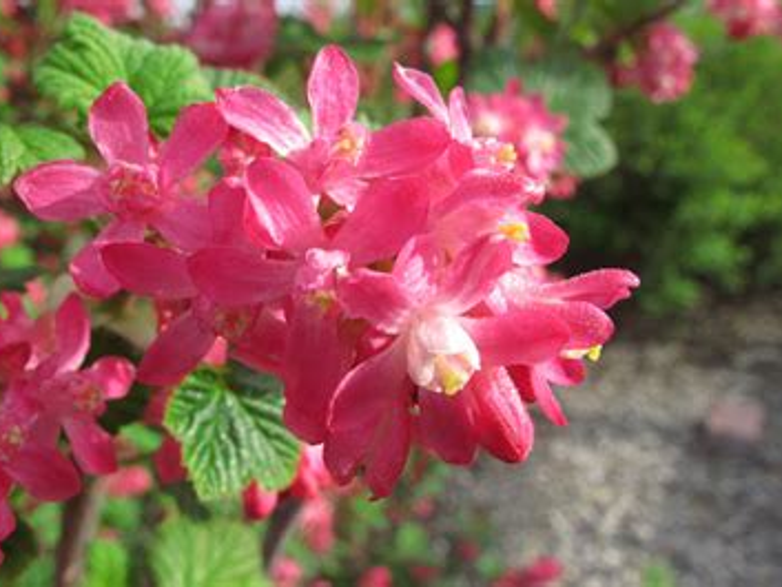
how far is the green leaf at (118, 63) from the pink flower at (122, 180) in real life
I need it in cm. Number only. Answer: 4
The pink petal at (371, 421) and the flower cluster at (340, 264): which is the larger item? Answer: flower cluster
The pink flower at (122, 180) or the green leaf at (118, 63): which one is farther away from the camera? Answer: green leaf
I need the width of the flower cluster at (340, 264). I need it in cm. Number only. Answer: 4
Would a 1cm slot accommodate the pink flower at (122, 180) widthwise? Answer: no
